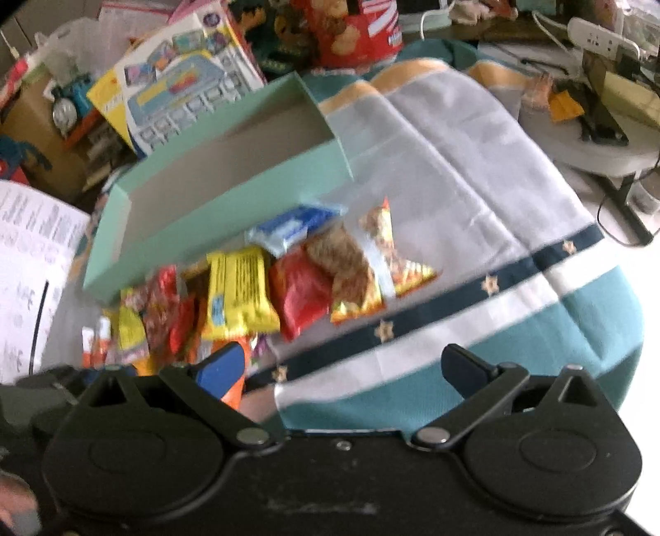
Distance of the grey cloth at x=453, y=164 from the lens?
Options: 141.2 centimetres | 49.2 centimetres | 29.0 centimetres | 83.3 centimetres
29.0 centimetres
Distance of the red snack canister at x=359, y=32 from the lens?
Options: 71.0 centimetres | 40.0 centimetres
40.0 centimetres
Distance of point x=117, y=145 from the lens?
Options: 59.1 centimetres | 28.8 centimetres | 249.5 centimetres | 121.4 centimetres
59.1 centimetres
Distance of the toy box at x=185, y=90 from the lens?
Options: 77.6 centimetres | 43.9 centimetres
43.9 centimetres
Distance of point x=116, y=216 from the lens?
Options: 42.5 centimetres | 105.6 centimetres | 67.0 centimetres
42.5 centimetres
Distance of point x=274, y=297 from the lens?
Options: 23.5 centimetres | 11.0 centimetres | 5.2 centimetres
23.5 centimetres
